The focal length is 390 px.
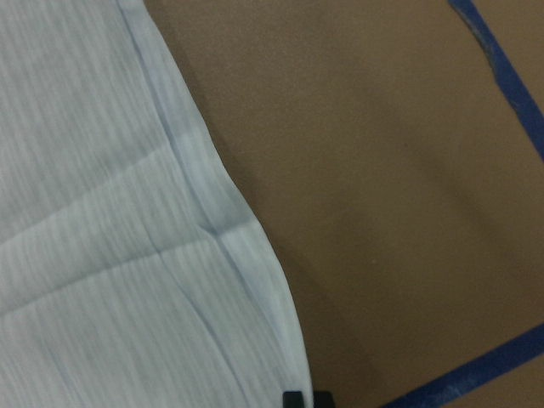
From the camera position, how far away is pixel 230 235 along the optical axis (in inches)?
6.44

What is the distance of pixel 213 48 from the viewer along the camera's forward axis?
17.8cm

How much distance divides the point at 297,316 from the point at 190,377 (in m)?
0.049

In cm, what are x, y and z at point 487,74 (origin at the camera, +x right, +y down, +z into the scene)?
(9.3, -5.6, 17.1)

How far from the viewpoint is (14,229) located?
0.554ft

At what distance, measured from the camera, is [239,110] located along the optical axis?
0.568 ft

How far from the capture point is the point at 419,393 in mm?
155

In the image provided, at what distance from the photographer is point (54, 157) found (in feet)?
0.566

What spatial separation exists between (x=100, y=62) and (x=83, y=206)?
0.066 meters

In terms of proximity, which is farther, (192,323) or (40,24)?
(40,24)

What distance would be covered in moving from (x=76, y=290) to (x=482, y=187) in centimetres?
17.5

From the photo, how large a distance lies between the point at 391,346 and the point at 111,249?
0.399 ft

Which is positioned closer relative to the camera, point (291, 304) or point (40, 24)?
point (291, 304)

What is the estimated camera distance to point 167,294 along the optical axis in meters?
0.162

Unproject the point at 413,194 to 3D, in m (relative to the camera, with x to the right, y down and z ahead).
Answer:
(0.059, -0.004, 0.165)

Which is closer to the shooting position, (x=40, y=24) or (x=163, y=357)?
(x=163, y=357)

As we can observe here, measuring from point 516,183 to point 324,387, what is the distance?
116mm

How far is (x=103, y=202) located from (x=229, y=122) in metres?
0.064

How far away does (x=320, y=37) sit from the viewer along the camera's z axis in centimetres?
17.6

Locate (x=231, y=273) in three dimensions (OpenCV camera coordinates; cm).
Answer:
(-1.7, 2.9, 16.2)

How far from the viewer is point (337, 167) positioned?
0.552 ft
